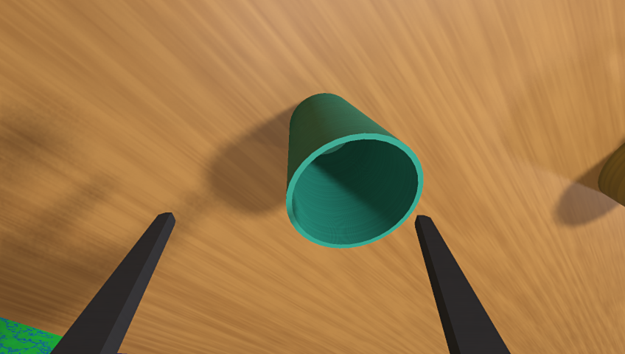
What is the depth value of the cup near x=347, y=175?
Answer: 0.224 m
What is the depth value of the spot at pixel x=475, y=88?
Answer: 0.242 m
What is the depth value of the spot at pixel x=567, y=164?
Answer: 0.303 m
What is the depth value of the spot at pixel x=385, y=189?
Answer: 0.193 m
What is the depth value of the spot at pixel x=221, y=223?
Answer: 0.274 m
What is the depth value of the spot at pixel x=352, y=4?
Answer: 0.196 m
